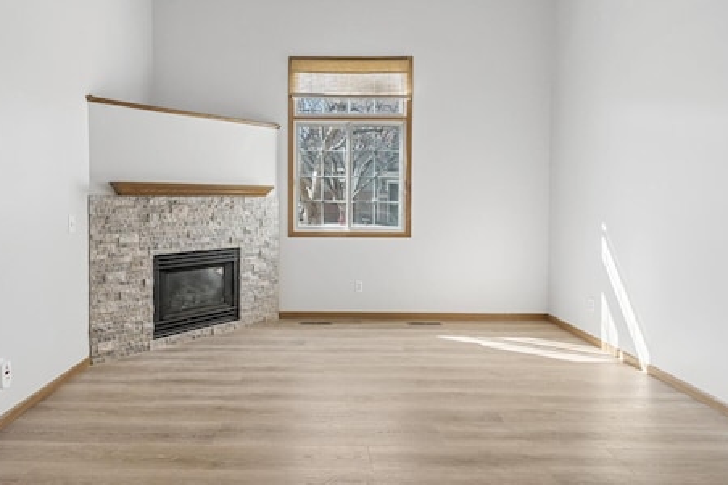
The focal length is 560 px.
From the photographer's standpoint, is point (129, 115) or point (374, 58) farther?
point (374, 58)

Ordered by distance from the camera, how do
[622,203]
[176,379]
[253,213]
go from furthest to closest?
[253,213] → [622,203] → [176,379]

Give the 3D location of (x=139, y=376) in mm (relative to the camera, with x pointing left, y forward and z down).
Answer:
(1594, 3893, 944)

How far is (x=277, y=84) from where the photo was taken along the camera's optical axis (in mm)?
5699

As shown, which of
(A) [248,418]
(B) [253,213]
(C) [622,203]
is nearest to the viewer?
(A) [248,418]

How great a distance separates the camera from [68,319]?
375cm

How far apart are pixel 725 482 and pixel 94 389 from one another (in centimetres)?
346

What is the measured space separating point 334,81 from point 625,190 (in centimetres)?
294

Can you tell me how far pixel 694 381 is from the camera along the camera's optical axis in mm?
3830

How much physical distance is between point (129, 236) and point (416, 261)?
2.93 metres

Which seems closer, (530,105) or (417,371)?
(417,371)

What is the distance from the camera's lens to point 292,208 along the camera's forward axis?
585 centimetres

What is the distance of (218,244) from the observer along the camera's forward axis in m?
5.18

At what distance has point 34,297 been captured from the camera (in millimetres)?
3239

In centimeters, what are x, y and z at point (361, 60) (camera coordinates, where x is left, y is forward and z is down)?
(3, 572, -189)

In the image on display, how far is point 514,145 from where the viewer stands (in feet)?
19.5

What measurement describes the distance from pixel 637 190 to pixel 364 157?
103 inches

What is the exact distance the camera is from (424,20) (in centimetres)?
578

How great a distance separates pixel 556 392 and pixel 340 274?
2637 millimetres

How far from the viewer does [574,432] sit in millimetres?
3173

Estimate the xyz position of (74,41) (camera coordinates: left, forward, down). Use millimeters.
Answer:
(2044, 3713, -1423)

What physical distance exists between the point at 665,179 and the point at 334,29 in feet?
11.1

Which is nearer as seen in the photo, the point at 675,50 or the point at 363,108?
the point at 675,50
